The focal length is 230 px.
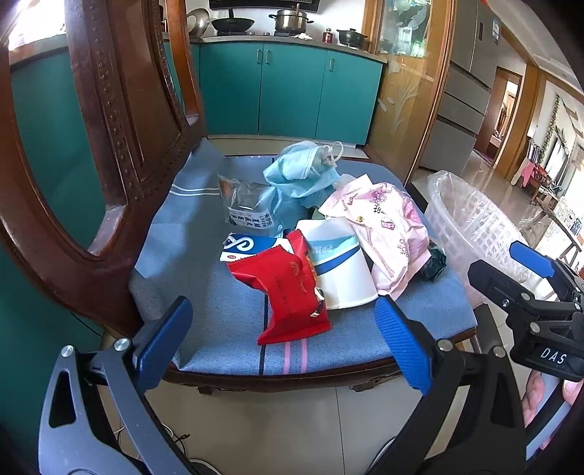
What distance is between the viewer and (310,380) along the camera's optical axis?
17.5cm

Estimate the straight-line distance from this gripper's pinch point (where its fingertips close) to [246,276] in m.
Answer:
0.049

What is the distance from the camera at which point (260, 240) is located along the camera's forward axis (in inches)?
9.79

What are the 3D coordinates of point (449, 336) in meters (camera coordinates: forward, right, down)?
(0.184, 0.189, 0.115)

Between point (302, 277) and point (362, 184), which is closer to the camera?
point (302, 277)

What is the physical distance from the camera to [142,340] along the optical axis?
66mm

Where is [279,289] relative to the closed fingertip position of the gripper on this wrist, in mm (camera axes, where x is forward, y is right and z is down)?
(38, -3, 7)

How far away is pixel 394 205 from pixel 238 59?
58.33 inches

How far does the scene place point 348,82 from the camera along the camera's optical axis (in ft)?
4.139

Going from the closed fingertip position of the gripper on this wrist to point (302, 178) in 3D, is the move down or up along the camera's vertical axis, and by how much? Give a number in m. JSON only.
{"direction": "up", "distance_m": 0.092}

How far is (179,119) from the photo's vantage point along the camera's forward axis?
10.39 inches

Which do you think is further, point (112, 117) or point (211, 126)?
point (211, 126)

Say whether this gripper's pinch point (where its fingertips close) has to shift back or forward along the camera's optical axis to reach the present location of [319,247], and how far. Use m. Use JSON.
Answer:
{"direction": "forward", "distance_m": 0.071}

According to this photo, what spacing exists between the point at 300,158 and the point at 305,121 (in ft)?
4.832

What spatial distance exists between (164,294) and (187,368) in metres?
0.087

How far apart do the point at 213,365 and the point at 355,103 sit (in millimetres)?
1726

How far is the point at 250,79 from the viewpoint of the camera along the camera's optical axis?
1217 mm

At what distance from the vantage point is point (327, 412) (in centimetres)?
43.8

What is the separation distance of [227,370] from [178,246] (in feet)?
0.544

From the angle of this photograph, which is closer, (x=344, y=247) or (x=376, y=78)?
(x=344, y=247)

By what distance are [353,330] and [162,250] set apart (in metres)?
0.236

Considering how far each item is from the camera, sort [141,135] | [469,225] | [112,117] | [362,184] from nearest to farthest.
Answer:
1. [112,117]
2. [141,135]
3. [362,184]
4. [469,225]

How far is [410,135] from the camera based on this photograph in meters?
1.065

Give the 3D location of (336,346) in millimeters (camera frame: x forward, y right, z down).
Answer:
(182, 48, 101)

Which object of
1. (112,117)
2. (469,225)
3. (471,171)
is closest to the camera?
(112,117)

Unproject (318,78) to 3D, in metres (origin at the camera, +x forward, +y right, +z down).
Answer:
(1.239, 0.234, -1.070)

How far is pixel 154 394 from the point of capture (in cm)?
41.3
